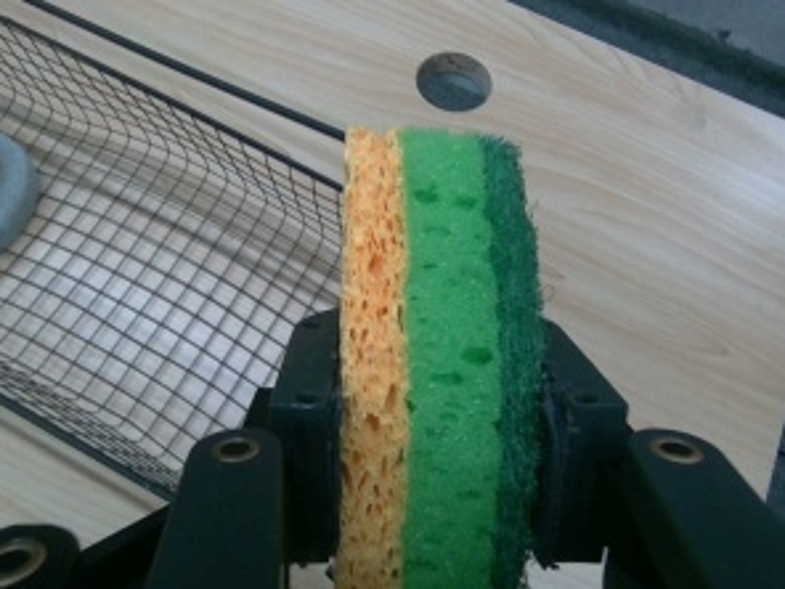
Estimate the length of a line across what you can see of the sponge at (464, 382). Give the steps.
True size ~ 2.6 cm
Edges: (342, 381), (538, 384)
Apparent size = sqrt((538 - 342)**2 + (384 - 381)**2) = 196 px
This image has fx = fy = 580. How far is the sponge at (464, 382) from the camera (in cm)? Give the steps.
Distance = focal length * true size / apparent size = 580 * 2.6 / 196 = 7.7 cm
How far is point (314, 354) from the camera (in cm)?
8.7
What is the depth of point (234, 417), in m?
0.288
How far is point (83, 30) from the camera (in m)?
0.370
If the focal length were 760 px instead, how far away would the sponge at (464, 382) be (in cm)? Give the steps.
Distance = focal length * true size / apparent size = 760 * 2.6 / 196 = 10.1 cm
